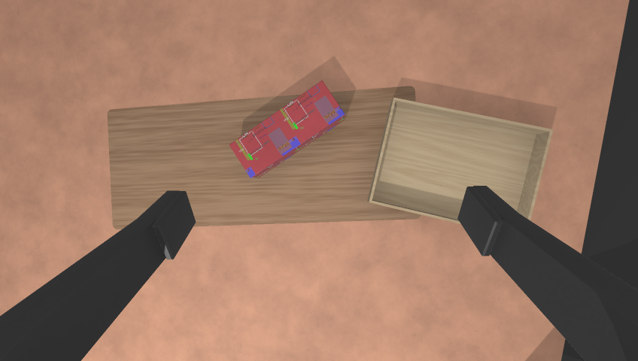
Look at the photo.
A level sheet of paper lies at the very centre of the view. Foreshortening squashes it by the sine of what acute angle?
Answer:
85 degrees
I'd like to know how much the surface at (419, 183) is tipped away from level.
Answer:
0 degrees
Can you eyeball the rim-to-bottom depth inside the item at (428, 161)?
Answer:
3 centimetres
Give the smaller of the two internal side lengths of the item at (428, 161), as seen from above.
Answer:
15 centimetres
